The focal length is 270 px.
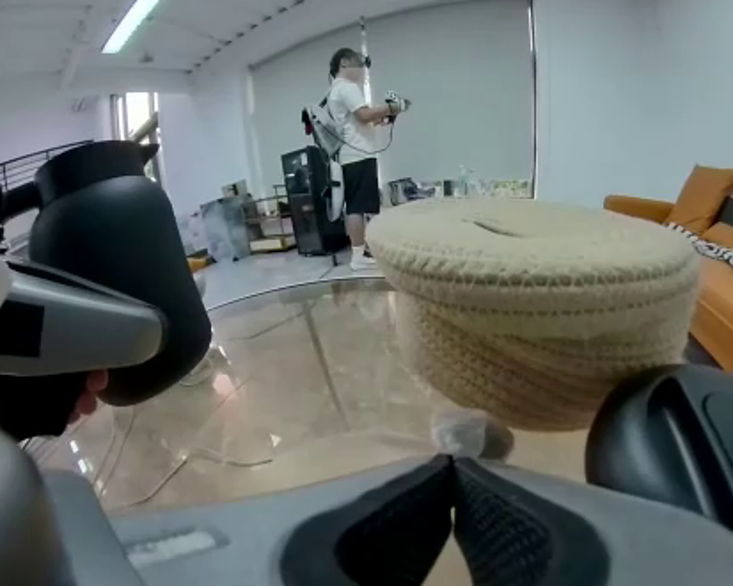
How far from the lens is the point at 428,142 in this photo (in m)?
2.662

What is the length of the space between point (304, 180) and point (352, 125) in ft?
3.120

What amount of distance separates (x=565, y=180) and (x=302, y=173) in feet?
8.158

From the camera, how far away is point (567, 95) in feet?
5.667

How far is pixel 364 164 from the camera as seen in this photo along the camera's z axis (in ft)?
6.194

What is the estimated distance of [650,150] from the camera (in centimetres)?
140.3

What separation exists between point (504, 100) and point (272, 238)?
120.87 inches

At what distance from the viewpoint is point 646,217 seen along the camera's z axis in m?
1.096

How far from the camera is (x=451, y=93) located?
2351 mm

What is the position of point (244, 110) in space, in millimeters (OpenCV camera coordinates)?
(-1745, -2403, 3385)

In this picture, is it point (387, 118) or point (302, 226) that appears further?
point (302, 226)

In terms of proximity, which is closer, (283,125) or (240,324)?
(240,324)

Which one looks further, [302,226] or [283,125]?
[283,125]

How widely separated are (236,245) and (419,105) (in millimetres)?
2750

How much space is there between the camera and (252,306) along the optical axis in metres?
0.413

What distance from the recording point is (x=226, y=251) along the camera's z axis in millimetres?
3656

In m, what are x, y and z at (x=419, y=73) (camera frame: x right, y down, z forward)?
(0.398, -2.280, 2.417)

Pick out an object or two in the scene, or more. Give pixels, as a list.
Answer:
- tea bag (471,437)
